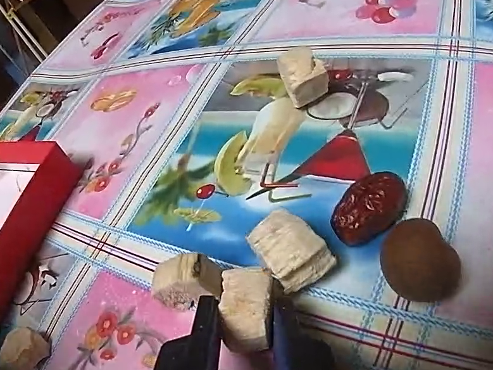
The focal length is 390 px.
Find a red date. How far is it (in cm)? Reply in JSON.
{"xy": [366, 207], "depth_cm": 12.6}
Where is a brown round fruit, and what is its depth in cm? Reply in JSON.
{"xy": [420, 269], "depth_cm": 10.1}
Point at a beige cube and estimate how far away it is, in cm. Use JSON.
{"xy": [245, 308], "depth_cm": 11.3}
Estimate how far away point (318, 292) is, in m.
0.129
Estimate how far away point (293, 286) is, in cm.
12.4
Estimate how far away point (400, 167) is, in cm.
14.4
